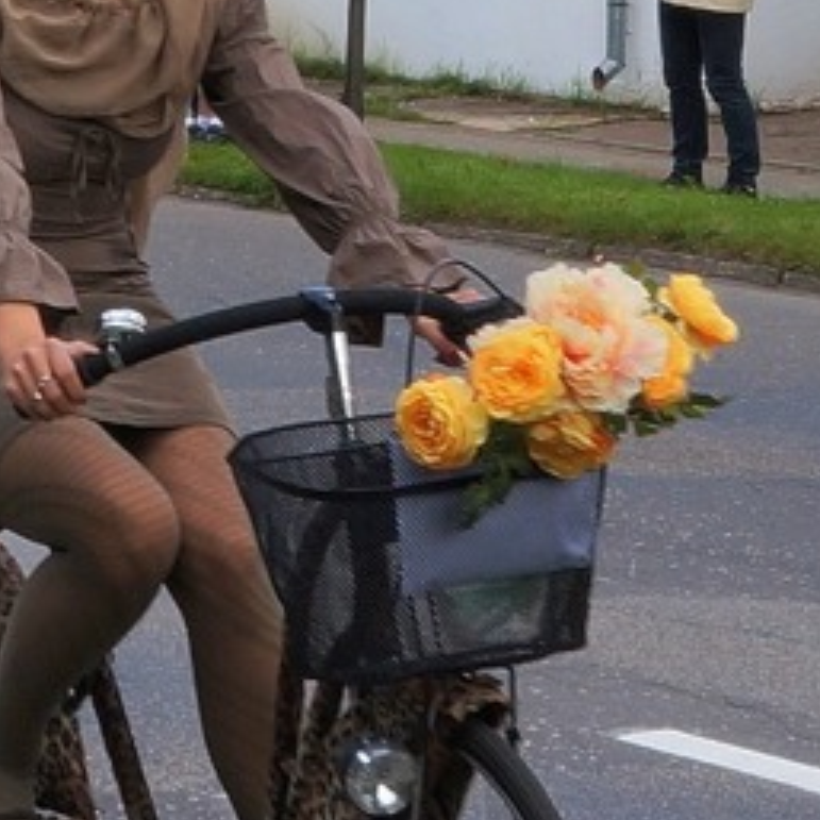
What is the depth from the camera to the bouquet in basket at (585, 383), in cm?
453.1
